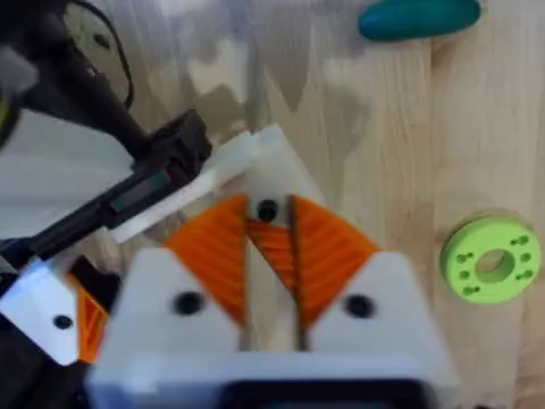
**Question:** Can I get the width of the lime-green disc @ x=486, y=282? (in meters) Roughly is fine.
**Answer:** Around 0.09m, I'd say.

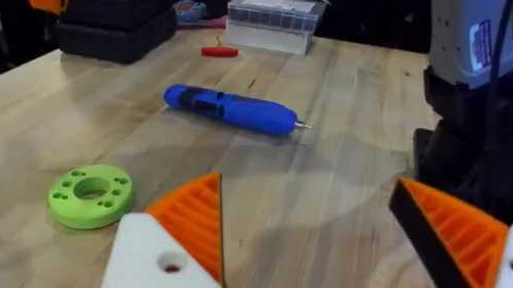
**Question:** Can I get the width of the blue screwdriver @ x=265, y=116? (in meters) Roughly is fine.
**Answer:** Around 0.04m, I'd say.

